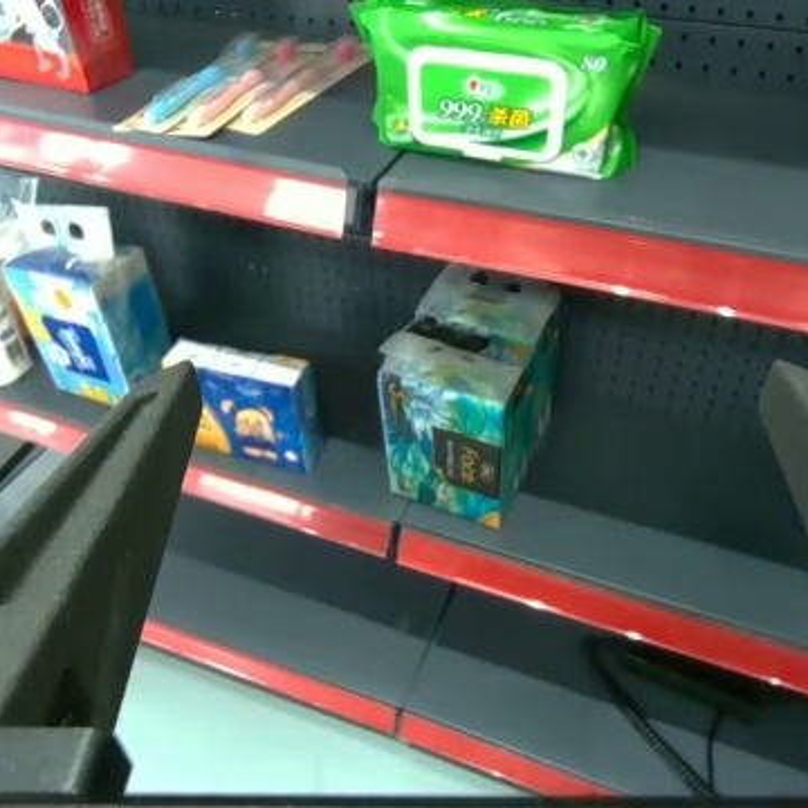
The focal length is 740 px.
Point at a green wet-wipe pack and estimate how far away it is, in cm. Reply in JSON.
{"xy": [499, 90], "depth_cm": 50.8}
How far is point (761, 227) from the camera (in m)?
0.482
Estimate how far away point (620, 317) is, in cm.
82.4
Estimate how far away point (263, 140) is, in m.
0.575
